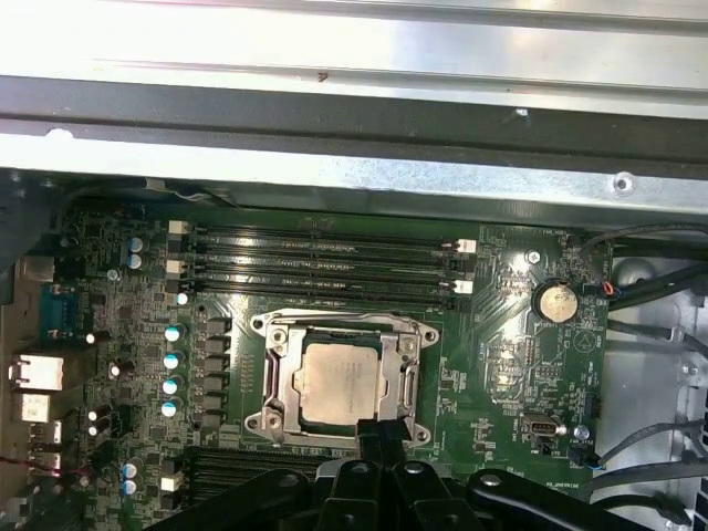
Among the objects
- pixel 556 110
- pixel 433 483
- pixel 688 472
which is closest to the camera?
pixel 556 110

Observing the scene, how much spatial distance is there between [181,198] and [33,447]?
15.6 cm

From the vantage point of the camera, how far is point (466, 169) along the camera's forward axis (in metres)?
0.09

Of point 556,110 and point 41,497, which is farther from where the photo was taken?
point 41,497

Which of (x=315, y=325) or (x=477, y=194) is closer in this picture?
(x=477, y=194)

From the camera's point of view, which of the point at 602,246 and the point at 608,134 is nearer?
the point at 608,134

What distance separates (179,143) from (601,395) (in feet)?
0.81

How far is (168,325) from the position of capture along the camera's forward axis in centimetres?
23.9

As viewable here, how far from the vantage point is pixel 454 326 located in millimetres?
241

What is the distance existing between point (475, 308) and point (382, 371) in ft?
0.20

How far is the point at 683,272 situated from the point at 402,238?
0.531 ft

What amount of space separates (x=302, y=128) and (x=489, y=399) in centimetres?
20.3

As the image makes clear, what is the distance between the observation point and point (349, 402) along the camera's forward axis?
0.24 metres

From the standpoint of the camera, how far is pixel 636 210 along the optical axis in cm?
9.1

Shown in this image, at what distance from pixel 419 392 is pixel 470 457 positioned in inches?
1.85

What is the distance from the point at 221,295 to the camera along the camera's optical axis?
0.798ft

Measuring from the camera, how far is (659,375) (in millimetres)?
255

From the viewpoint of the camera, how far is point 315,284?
0.24 metres

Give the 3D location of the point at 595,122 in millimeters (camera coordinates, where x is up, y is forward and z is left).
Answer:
(30, 88, -49)

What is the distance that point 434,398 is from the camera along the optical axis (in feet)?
0.80

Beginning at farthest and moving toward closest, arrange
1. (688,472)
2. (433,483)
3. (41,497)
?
(41,497) → (688,472) → (433,483)

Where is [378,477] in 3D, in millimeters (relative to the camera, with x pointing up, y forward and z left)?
(-54, 114, -7)

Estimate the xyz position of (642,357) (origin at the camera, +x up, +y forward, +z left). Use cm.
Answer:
(-5.1, 25.5, -17.0)
